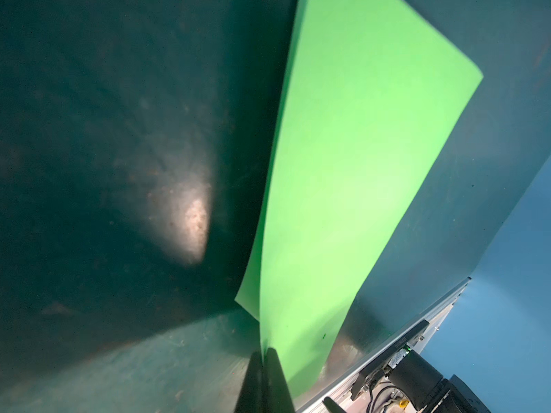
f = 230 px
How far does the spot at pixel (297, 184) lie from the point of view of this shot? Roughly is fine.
3 in
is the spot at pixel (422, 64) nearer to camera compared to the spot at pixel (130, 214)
no
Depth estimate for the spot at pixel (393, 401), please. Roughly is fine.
17 in
